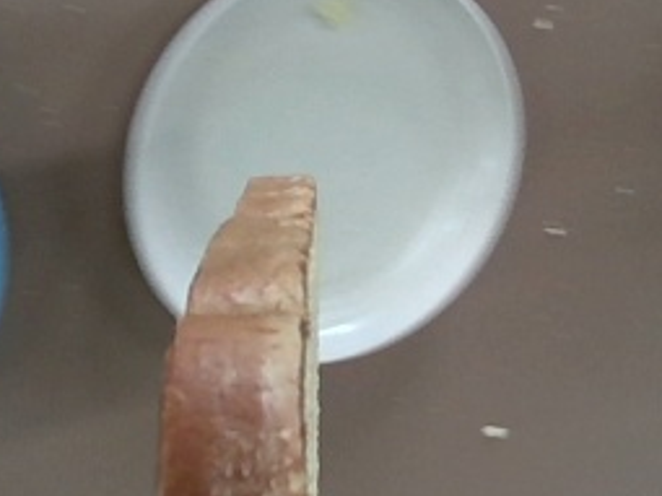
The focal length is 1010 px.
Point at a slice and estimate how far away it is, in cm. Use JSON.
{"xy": [237, 398], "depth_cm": 12.3}
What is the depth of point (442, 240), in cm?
52.2
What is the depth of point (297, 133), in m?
0.476
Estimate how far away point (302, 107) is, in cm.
47.4
